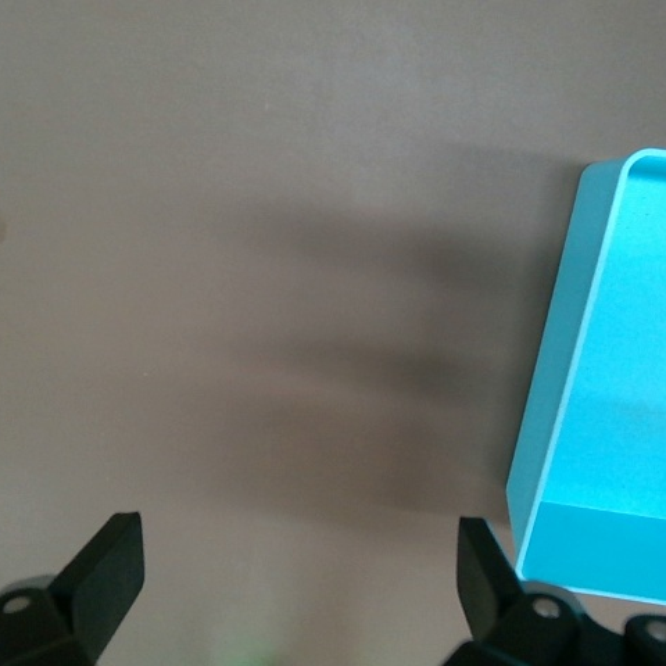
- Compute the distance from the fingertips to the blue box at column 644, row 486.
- 44 cm
